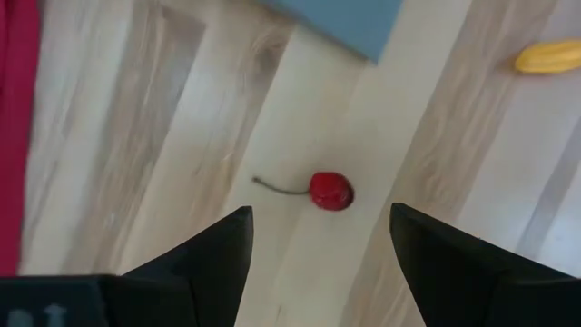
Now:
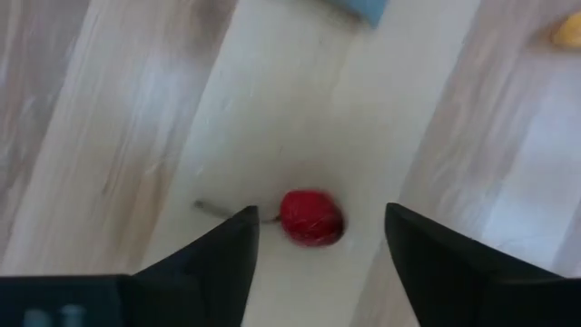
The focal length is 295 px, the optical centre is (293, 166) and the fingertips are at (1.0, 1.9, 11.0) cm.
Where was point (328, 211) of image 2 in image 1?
[342, 186]
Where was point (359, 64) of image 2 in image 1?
[365, 88]
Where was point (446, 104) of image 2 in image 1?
[428, 117]
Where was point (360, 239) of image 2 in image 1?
[366, 208]
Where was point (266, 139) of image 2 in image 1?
[301, 137]
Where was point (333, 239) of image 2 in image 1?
[345, 206]
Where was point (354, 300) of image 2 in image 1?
[361, 253]
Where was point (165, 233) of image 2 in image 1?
[233, 199]
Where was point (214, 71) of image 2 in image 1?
[269, 93]
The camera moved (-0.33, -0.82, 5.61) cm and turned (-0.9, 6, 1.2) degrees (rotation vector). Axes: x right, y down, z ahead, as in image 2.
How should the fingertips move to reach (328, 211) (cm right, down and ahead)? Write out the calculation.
Match in image 1: (342, 186)
Lens distortion: small
Without the rotation = (342, 186) rotated by (0.9, -6, -1.2) degrees = (311, 180)
Disparity in y = 180 − 211 = -31 px
Pixels from centre = 180 − 166 = 14 px
Depth = (focal length × move down − pixels from centre × move ahead) / disparity = (295 × (-0.82) − 14 × 5.61) / (-31) = (-241.9 − 78.54) / (-31) = -320.44 / (-31) = 10.3 cm
Right of the camera = (x − centre x) × depth / focal length = (328 − 293) × 10.3 / 295 = 1.2 cm
Down from the camera = (y − centre y) × depth / focal length = (211 − 166) × 10.3 / 295 = 1.6 cm
From the fingertips = (right, down, depth) − fingertips = (1.2, 1.6, 10.3) − (1.0, 1.9, 11.0) = (0.2, -0.3, -0.7) cm
Is that point where the fingertips would close? yes
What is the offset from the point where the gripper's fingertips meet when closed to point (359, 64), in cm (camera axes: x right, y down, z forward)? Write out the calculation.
Match in image 1: (365, 88)
Lens distortion: small
Without the rotation = (365, 88) rotated by (0.9, -6, -1.2) degrees = (332, 83)
Disparity in x = 332 − 359 = -27 px
Pixels from centre = 332 − 293 = 39 px
Depth = (focal length × move right − pixels from centre × move ahead) / disparity = (295 × (-0.33) − 39 × 5.61) / (-27) = (-97.35 − 218.79) / (-27) = -316.14 / (-27) = 11.7 cm
Right of the camera = (x − centre x) × depth / focal length = (359 − 293) × 11.7 / 295 = 2.6 cm
Down from the camera = (y − centre y) × depth / focal length = (64 − 166) × 11.7 / 295 = -4.0 cm
From the fingertips = (right, down, depth) − fingertips = (2.6, -4.0, 11.7) − (1.0, 1.9, 11.0) = (1.6, -5.9, 0.7) cm
Is that point where the fingertips would close? no
